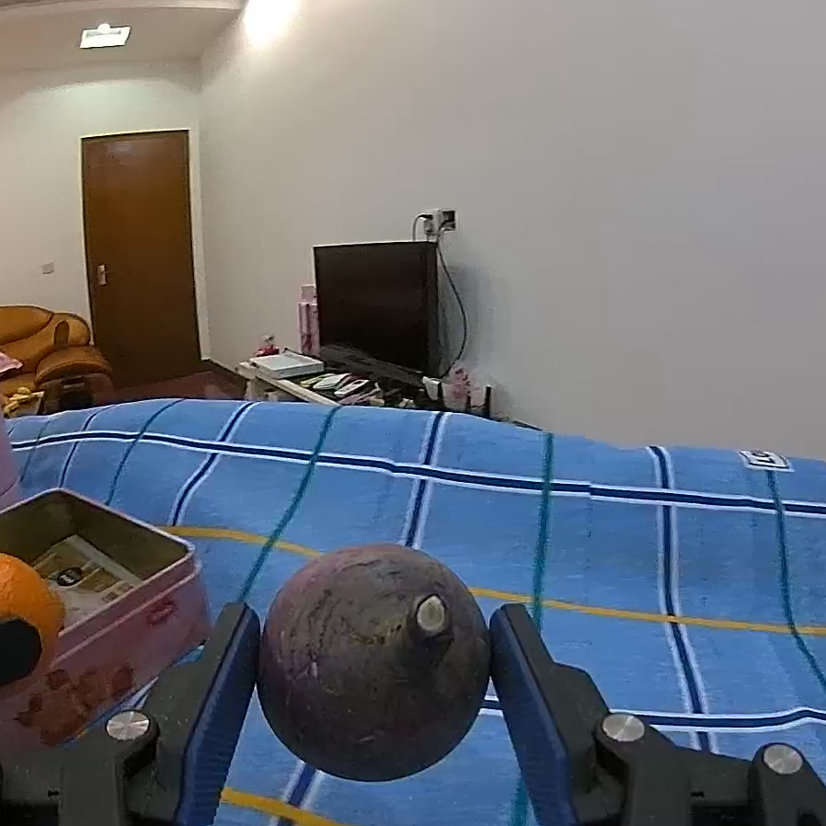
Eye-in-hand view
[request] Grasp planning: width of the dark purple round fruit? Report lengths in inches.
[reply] 2
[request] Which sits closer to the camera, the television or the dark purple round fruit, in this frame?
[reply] dark purple round fruit
